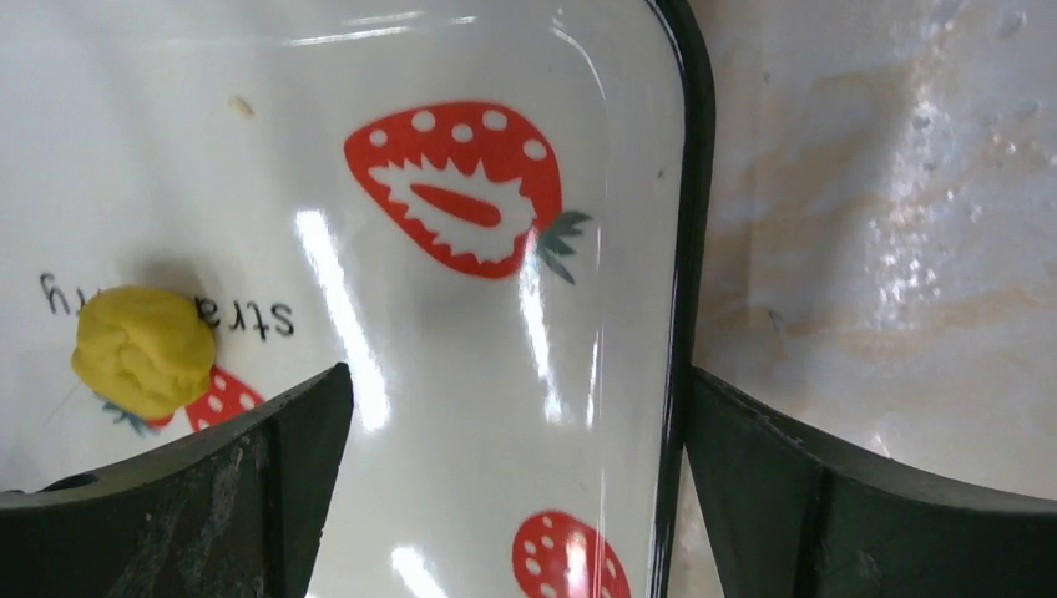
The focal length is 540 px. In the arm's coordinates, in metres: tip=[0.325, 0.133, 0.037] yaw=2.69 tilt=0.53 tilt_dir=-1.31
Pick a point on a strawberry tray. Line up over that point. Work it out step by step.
Strawberry tray: pixel (401, 175)
Where the gripper would land: (532, 351)
Gap right in the image ≈ -0.037 m
Gap up in the image ≈ 0.050 m
Image right, in the arm's axes = (cos(yaw), sin(yaw)) = (cos(2.69), sin(2.69)) = (-0.900, 0.436)
Image up, in the arm's axes = (-sin(yaw), cos(yaw)) = (-0.436, -0.900)
Move = gap right × image right + gap up × image up = -0.037 × (-0.900, 0.436) + 0.050 × (-0.436, -0.900) = (0.011, -0.061) m
New position = tip + move = (0.325, 0.133) + (0.011, -0.061) = (0.336, 0.072) m
Distance to move = √(0.011² + (-0.061)²) = 0.062 m
Already lined up (within 0.02 m)? 0.062 ≥ 0.02, so no
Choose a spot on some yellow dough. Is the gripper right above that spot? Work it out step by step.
Yellow dough: pixel (145, 354)
Where the gripper would land: (532, 351)
Gap right in the image ≈ -0.124 m
Gap up in the image ≈ -0.010 m
Image right, in the arm's axes = (cos(yaw), sin(yaw)) = (cos(2.69), sin(2.69)) = (-0.900, 0.436)
Image up, in the arm's axes = (-sin(yaw), cos(yaw)) = (-0.436, -0.900)
Move = gap right × image right + gap up × image up = -0.124 × (-0.900, 0.436) + (-0.010) × (-0.436, -0.900) = (0.116, -0.045) m
New position = tip + move = (0.325, 0.133) + (0.116, -0.045) = (0.441, 0.088) m
Distance to move = √(0.116² + (-0.045)²) = 0.124 m
Lined up (within 0.02 m)? 0.124 ≥ 0.02, so no
